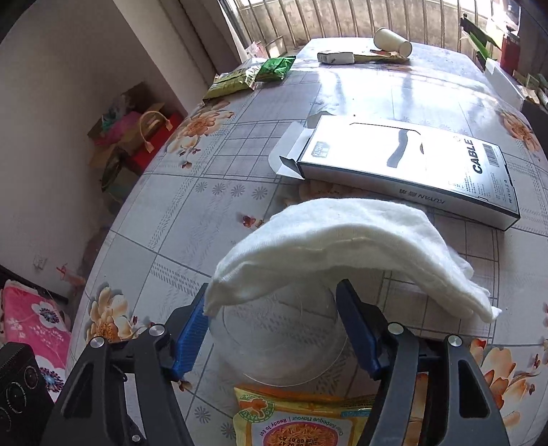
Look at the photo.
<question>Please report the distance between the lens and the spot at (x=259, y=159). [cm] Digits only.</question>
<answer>22.4</answer>
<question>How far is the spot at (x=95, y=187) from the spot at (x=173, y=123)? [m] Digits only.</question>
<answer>0.685</answer>
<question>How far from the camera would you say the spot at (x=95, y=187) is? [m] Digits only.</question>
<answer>1.065</answer>
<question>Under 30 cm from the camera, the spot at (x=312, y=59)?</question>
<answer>no</answer>
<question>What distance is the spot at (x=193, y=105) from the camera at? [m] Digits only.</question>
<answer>0.998</answer>
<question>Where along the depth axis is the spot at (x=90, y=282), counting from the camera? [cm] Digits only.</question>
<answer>21.8</answer>
